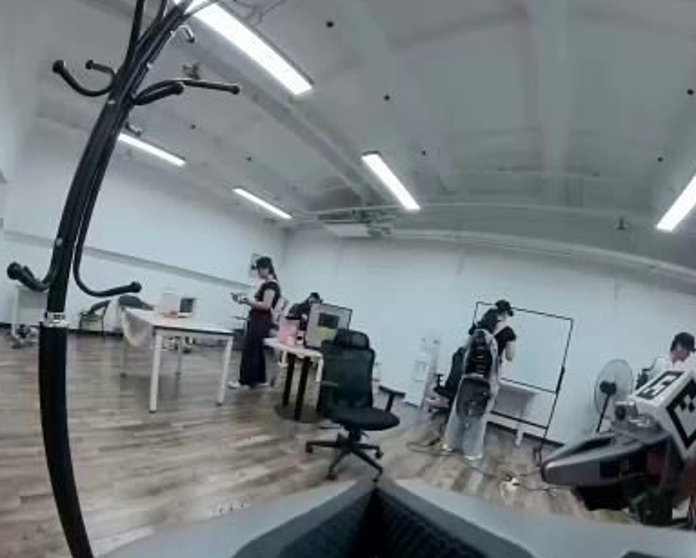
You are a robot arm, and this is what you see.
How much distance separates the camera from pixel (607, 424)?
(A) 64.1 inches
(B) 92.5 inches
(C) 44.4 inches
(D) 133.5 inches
(B)
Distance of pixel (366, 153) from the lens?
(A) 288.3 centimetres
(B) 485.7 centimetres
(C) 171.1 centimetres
(A)
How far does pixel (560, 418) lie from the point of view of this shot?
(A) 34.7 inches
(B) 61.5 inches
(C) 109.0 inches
(C)
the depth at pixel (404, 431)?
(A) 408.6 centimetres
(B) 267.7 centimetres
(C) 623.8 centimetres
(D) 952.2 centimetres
(B)
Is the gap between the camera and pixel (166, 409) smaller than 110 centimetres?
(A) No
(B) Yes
(A)
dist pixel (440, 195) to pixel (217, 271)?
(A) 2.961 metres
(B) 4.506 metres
(B)
